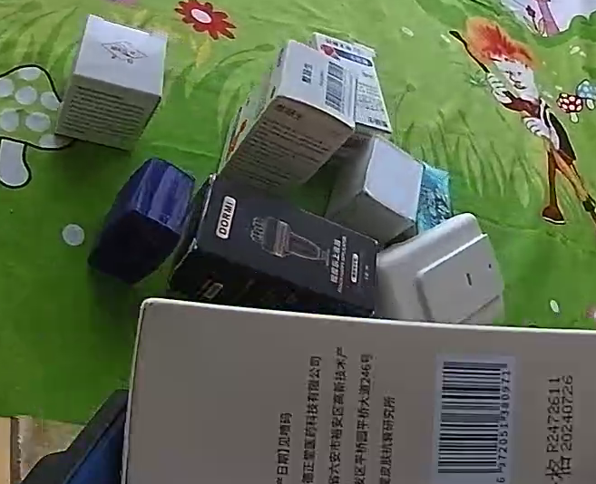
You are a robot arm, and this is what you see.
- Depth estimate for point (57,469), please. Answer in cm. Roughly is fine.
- Close to 9 cm.
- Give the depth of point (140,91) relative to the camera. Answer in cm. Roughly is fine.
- Somewhere near 23 cm.
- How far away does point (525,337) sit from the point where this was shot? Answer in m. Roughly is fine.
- I'd say 0.10 m.
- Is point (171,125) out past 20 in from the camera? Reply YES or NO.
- NO
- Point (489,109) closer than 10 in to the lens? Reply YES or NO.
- NO
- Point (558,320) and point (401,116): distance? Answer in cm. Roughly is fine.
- Approximately 18 cm.
